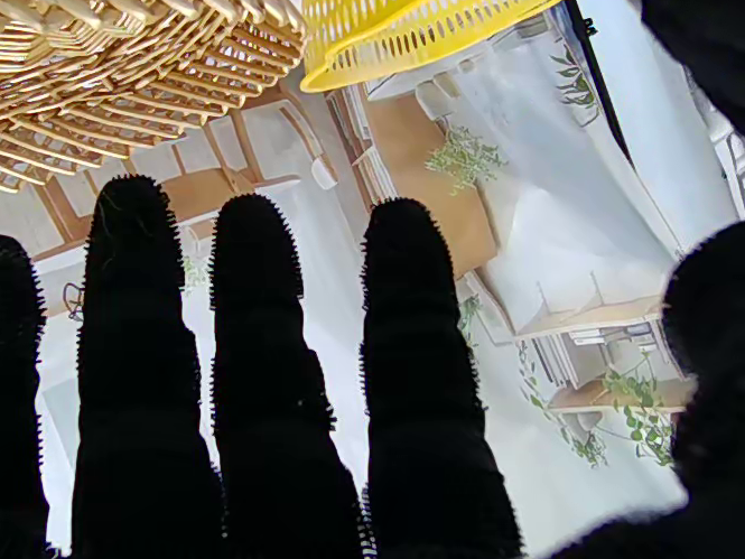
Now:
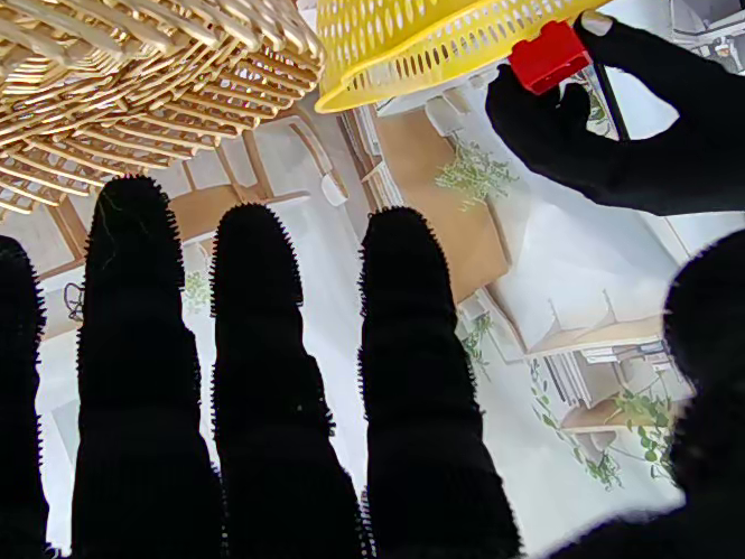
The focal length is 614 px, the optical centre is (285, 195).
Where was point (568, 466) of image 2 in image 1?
[555, 446]
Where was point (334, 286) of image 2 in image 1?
[325, 270]
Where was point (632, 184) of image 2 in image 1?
moved
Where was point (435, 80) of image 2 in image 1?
[421, 59]
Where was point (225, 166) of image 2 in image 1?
[215, 149]
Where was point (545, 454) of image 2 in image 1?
[532, 434]
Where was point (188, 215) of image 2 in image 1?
[180, 202]
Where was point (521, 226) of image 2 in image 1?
[510, 210]
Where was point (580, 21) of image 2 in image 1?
moved
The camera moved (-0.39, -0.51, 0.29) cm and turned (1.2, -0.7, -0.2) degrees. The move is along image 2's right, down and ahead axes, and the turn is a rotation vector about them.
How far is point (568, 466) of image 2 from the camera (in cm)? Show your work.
Same point in image 1: (555, 446)
Lens distortion: small
Corrected for the turn = (555, 446) rotated by (-1.2, 0.7, 0.2) degrees = (566, 464)
Shift in x = 566 - 568 = -2 px, too small to triangulate
Depth ≈ 101.5 cm
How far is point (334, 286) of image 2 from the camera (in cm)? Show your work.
Same point in image 1: (325, 270)
Lens distortion: small
Corrected for the turn = (325, 270) rotated by (-1.2, 0.7, 0.2) degrees = (332, 283)
Shift in y = 283 - 286 = -3 px, too small to triangulate
Depth ≈ 84.3 cm
